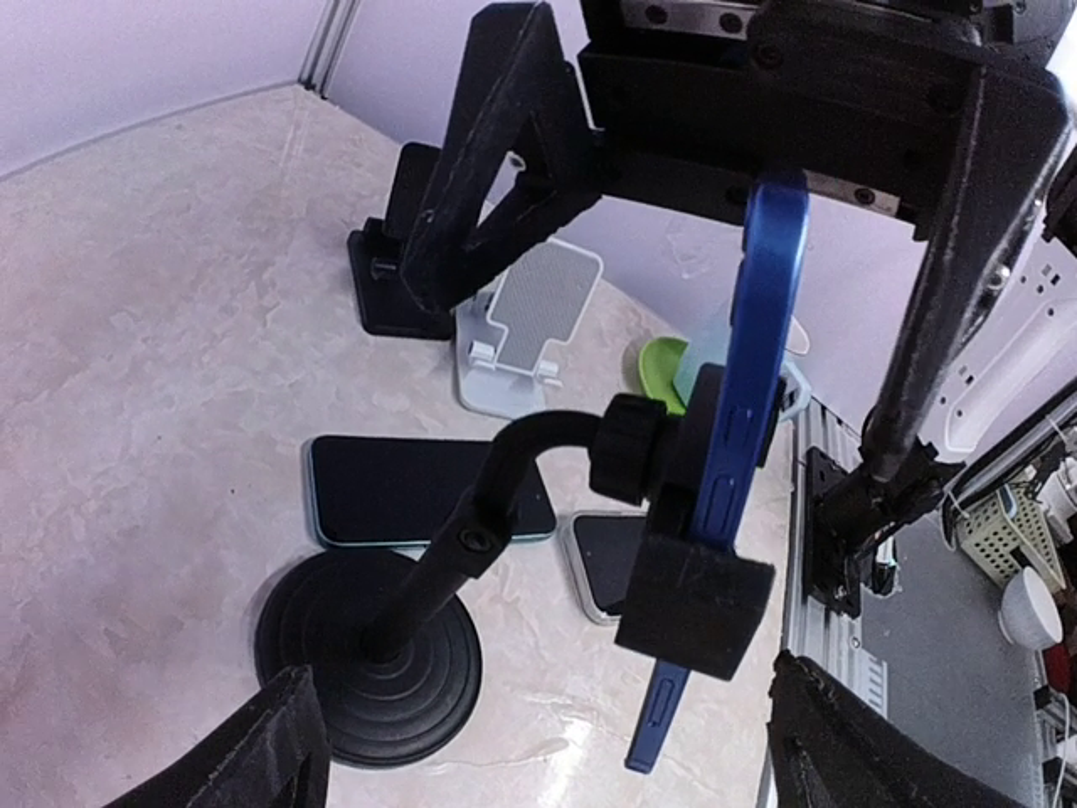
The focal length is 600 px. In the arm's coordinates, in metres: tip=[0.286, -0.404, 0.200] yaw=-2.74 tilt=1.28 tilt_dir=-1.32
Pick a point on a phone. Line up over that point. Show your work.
Phone: at (599, 542)
Going straight down, the gripper lands at: (350, 797)
Error right in the image: about 0.133 m
Error up in the image: about 0.170 m
Image right, in the arm's axes = (cos(yaw), sin(yaw)) = (cos(-2.74), sin(-2.74)) = (-0.920, -0.391)
Image up, in the arm's axes = (-sin(yaw), cos(yaw)) = (0.391, -0.920)
Move = error right * image right + error up * image up = 0.133 * (-0.920, -0.391) + 0.170 * (0.391, -0.920) = (-0.056, -0.208) m
Goal = tip + move = (0.286, -0.404) + (-0.056, -0.208) = (0.230, -0.612) m
Distance to move = sqrt((-0.056)^2 + (-0.208)^2) = 0.215 m
Already lined up (within 0.02 m)? 0.215 >= 0.02, so no
